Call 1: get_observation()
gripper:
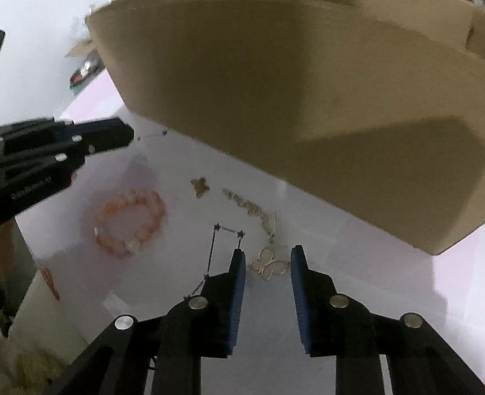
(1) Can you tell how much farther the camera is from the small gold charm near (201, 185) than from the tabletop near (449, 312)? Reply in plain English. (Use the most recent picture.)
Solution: 74 mm, approximately.
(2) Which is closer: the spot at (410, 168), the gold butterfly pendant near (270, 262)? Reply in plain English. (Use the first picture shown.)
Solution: It's the spot at (410, 168).
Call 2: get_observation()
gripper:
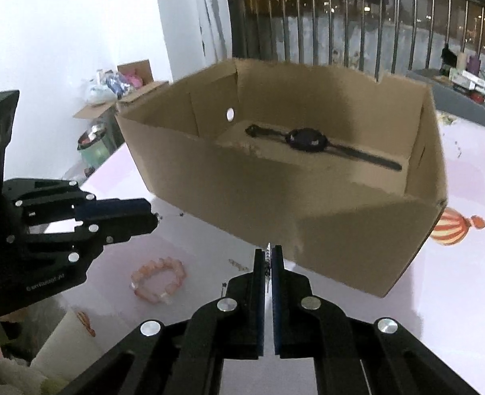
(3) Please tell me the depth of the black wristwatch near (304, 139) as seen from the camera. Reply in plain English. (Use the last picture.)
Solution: The camera is 323 mm from the black wristwatch near (304, 139).
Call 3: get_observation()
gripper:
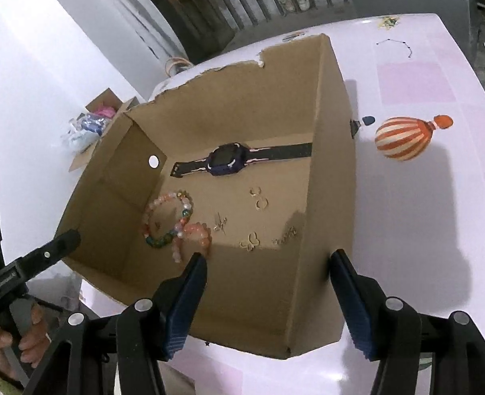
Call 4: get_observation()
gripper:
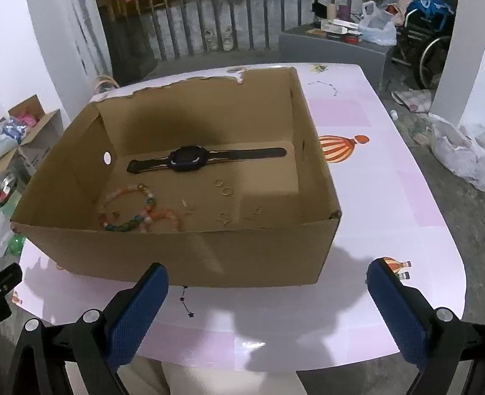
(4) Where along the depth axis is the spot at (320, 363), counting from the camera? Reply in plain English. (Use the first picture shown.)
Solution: The spot at (320, 363) sits about 104 mm away.
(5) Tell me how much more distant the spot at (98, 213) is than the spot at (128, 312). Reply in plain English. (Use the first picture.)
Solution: Looks like 42 mm.
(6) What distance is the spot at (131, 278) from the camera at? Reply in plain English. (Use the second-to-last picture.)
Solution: I'd say 295 mm.
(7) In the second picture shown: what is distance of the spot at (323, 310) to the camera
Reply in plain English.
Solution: Close to 74 mm.
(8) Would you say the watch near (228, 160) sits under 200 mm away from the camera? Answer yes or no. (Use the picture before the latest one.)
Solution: No
